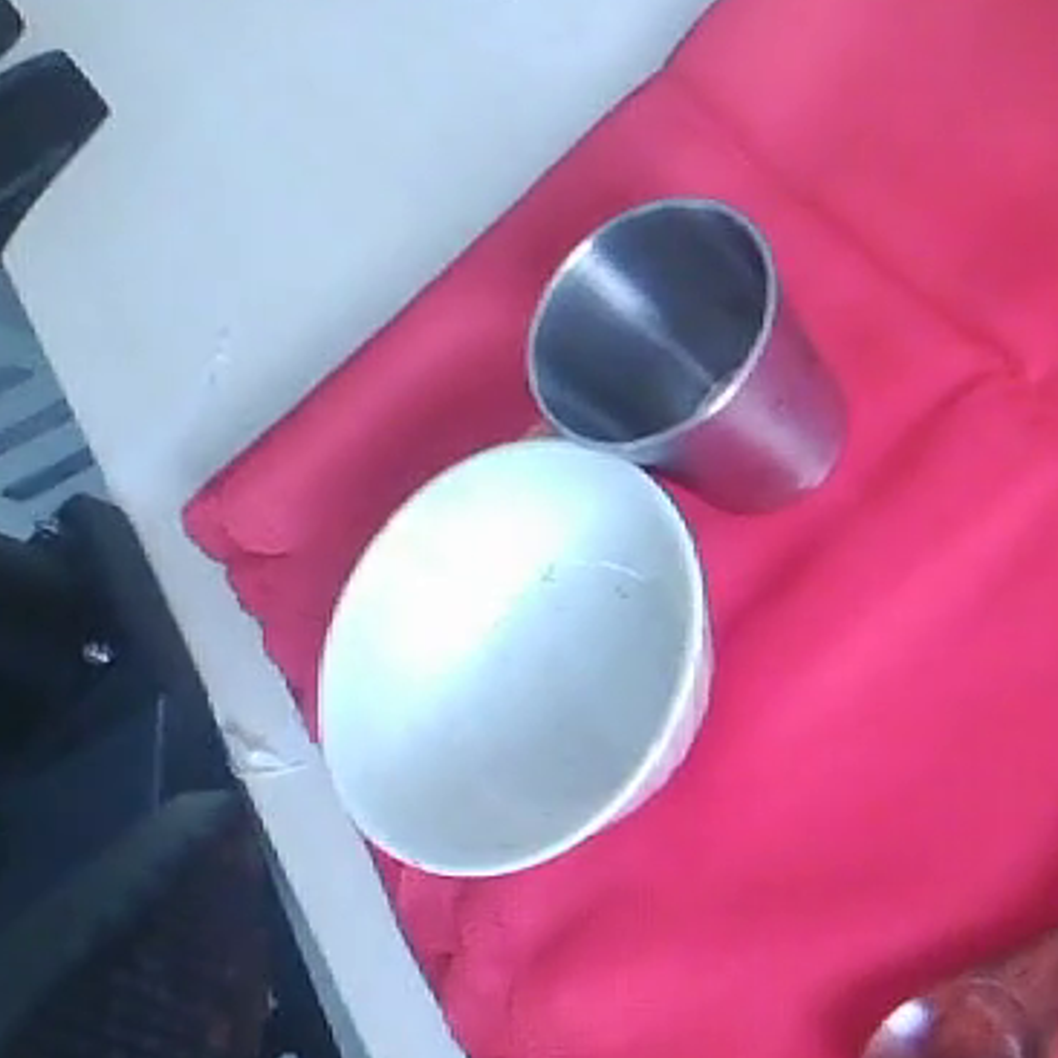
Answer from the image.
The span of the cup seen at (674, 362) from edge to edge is 74 millimeters.
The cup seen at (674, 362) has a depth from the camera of 452 millimeters.
